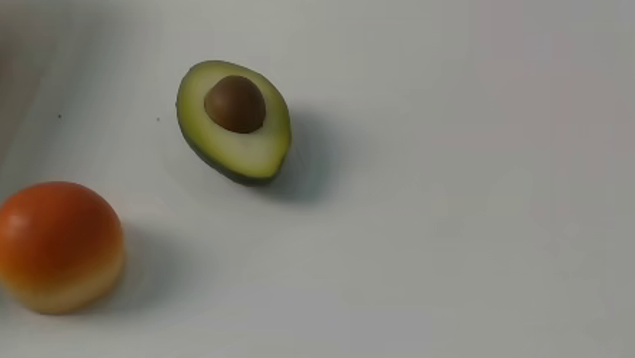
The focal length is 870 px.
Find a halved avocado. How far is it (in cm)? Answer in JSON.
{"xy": [233, 120], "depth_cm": 44.4}
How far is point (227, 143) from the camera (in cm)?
44.8
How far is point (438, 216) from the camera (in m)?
0.453
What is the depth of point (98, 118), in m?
0.507
